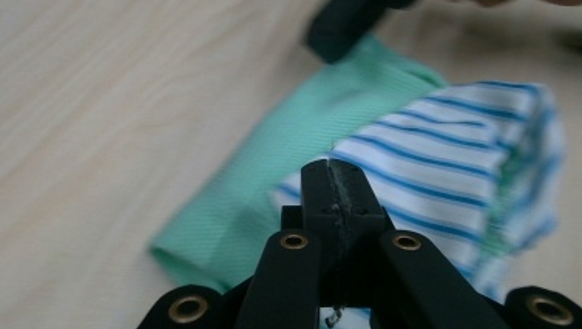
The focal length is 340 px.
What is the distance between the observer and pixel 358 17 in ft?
0.518

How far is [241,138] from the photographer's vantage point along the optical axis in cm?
18.3

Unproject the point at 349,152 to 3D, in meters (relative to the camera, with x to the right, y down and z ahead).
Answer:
(0.029, -0.006, 0.163)

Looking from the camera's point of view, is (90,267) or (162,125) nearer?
(90,267)

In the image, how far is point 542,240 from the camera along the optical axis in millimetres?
170

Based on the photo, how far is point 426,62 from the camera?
0.734ft

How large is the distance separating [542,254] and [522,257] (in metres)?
0.012

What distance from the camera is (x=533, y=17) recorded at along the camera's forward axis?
0.257 meters

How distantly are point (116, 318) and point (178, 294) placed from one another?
0.100 meters

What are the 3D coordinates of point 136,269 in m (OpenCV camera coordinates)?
(-0.067, 0.046, 0.147)

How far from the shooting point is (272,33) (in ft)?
0.732

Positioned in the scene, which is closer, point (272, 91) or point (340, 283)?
point (340, 283)

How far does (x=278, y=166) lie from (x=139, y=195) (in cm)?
6.8

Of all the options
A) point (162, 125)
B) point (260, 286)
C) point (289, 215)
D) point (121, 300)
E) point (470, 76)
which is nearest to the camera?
point (260, 286)

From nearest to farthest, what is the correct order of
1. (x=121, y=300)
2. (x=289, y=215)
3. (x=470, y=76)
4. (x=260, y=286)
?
(x=260, y=286) → (x=289, y=215) → (x=121, y=300) → (x=470, y=76)

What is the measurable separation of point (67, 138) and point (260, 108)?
0.101 metres

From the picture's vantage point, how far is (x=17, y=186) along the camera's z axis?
16.0 centimetres

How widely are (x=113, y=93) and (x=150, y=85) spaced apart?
0.020 metres

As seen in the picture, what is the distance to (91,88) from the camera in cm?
18.9

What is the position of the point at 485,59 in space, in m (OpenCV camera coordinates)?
(0.136, -0.074, 0.230)

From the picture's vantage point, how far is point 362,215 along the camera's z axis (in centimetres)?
7.7

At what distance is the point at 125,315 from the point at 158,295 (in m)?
0.014

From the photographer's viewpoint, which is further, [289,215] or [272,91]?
[272,91]
